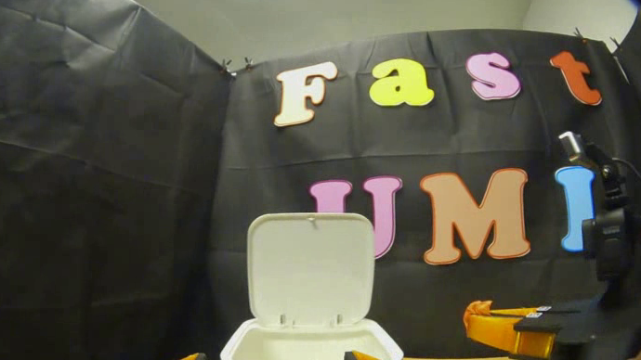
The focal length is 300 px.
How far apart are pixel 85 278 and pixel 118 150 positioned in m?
0.372

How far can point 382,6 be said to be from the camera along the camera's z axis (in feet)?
6.012

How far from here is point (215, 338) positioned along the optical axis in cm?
91.3

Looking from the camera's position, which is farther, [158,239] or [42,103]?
[158,239]

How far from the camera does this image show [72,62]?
1.489 ft

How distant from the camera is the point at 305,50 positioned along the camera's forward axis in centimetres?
120.1

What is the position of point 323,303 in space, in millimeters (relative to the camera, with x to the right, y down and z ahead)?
(10, 226, 437)

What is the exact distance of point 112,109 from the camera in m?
0.596

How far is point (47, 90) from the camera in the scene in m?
0.397

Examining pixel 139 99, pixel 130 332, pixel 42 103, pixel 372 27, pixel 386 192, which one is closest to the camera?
pixel 42 103

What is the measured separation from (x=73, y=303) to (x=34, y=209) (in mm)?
255

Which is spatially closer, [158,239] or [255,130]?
[158,239]

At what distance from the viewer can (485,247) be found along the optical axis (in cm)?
77.9

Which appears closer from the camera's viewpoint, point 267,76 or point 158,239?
point 158,239

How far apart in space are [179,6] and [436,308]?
253.4 cm

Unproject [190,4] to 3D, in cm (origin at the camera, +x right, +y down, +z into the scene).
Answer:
(-86.6, -152.8, 165.9)

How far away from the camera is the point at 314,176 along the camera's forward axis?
3.431ft

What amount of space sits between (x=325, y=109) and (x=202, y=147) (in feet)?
1.580

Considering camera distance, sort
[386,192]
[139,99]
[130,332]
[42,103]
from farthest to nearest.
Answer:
[386,192], [139,99], [130,332], [42,103]

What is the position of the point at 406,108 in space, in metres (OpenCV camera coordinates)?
(0.301, -0.285, 0.964)

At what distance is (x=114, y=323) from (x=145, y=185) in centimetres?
43.8

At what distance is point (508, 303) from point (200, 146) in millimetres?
1214

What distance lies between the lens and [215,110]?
110.9cm
